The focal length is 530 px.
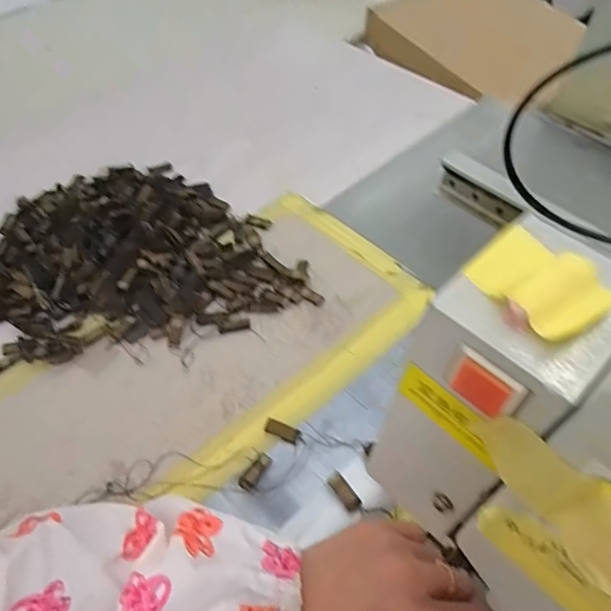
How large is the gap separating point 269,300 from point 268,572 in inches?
8.91

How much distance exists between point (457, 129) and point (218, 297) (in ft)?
1.17

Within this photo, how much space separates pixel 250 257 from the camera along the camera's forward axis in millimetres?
474

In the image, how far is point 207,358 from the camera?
41.1cm

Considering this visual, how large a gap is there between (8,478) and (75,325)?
0.417ft

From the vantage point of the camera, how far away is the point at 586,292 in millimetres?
136

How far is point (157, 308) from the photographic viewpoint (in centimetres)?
43.1

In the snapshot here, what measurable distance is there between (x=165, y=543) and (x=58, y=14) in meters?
1.07

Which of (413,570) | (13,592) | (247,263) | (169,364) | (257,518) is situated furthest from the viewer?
(247,263)

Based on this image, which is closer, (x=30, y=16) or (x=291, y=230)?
(x=291, y=230)

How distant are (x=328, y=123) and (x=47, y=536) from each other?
0.54 m

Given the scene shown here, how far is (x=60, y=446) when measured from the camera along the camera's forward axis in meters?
0.36

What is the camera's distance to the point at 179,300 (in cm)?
43.1

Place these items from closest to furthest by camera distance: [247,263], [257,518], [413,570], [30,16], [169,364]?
[413,570]
[257,518]
[169,364]
[247,263]
[30,16]

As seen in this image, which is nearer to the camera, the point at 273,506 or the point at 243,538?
the point at 243,538

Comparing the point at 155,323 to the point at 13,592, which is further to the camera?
the point at 155,323

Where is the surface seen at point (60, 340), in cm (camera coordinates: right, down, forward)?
(-19.0, 2.7, 40.1)

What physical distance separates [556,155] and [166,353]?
546 mm

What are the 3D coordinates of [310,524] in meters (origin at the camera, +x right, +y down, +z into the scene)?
(0.003, 0.141, 0.336)

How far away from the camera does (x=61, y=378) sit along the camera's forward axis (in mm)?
396

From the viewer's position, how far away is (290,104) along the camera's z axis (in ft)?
2.22

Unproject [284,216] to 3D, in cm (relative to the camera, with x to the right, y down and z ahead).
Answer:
(-2.1, -8.5, 51.0)

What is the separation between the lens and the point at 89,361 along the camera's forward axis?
406 mm
